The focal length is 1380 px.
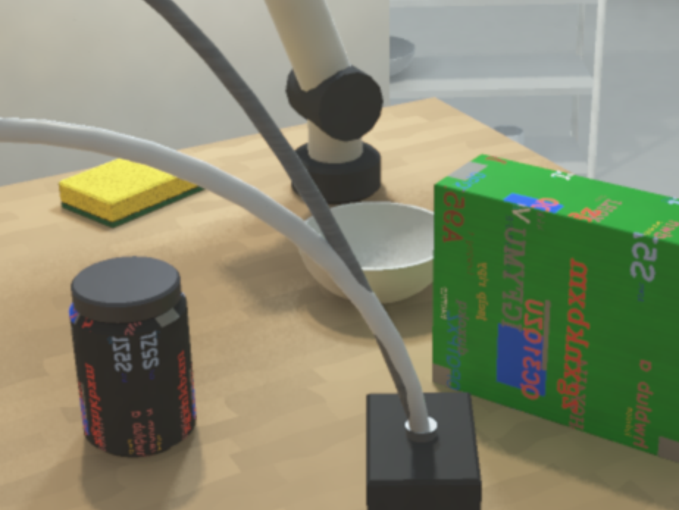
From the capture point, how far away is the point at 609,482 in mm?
865

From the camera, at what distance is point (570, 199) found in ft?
2.897

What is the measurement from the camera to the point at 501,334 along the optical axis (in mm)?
925

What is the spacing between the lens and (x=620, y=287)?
0.856m

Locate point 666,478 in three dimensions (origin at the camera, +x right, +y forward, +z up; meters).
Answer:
(0.207, 0.868, -0.142)

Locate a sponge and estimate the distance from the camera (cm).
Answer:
(122, 191), 123.1 cm

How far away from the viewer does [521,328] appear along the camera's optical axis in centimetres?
91.4

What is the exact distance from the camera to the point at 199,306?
3.574 feet

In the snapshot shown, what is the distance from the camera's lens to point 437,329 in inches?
37.66

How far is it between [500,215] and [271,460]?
21.8 centimetres

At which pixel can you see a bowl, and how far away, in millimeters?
[384,246], 1144 millimeters

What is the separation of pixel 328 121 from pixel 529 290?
0.377 m

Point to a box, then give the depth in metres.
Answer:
(595, 306), 0.873 metres

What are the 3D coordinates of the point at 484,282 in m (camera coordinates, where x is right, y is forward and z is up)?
(0.096, 0.917, -0.019)

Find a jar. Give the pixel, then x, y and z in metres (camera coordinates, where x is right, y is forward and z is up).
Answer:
(133, 356), at (-0.128, 0.864, -0.063)

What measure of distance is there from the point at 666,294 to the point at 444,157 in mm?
538

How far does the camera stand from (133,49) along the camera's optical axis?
145.1cm
